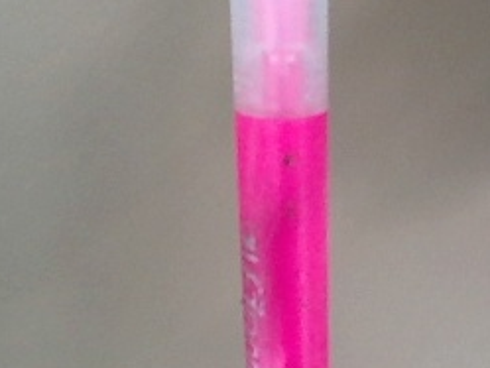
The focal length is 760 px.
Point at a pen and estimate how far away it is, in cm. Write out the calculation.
Pixel: (282, 252)
Edges: (241, 232), (330, 231)
Size in the image = √((330 - 241)² + (232 - 231)²) = 89 px
Actual size ≈ 1.5 cm
Distance from the camera = focal length · actual size / size in the image = 760 · 1.5 / 89 = 12.8 cm
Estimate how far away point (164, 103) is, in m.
0.237
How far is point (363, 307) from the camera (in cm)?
29.8
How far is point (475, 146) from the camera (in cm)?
25.8
